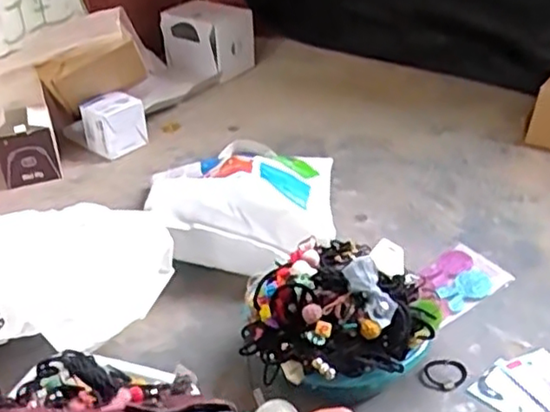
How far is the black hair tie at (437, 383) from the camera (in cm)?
78.7
